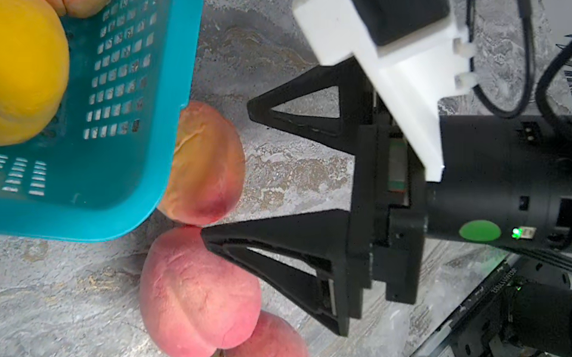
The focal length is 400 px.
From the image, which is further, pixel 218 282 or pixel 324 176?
pixel 324 176

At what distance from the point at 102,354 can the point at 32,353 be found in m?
0.043

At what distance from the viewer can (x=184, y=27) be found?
0.181 metres

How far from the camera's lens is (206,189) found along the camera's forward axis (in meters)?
0.227

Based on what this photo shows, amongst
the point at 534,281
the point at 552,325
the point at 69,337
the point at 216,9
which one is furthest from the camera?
the point at 534,281

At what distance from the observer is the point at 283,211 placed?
0.336 meters

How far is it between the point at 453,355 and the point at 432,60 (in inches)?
14.27

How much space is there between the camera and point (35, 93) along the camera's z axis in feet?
0.556

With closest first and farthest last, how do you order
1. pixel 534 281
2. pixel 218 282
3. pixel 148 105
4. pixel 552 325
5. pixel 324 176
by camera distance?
pixel 148 105
pixel 218 282
pixel 324 176
pixel 552 325
pixel 534 281

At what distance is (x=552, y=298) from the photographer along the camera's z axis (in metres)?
0.451

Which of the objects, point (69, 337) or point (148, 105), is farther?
point (69, 337)

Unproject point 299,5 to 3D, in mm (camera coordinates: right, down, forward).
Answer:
(4, -59, 146)

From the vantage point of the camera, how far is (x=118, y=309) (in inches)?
10.30

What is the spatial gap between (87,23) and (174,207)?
132 mm

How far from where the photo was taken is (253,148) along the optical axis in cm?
32.0

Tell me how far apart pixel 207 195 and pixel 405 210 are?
0.349 feet

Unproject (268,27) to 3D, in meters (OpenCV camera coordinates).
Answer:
(-0.017, -0.118, 0.329)

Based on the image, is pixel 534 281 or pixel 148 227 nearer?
pixel 148 227

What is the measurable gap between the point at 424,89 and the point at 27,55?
0.172 m

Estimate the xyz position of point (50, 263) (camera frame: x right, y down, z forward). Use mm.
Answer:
(-152, 51, 237)

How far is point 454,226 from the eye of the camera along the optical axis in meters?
0.203

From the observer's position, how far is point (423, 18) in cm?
14.8

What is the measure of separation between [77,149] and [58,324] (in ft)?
0.351
